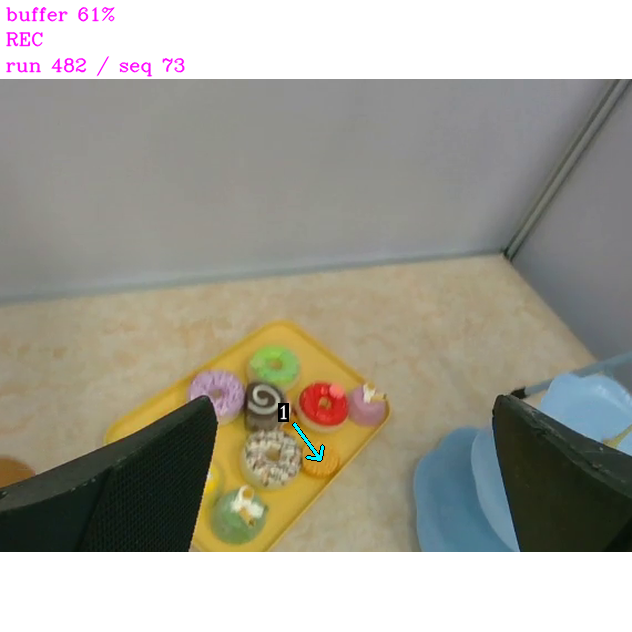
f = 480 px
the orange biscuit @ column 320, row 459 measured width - 4.7 centimetres.
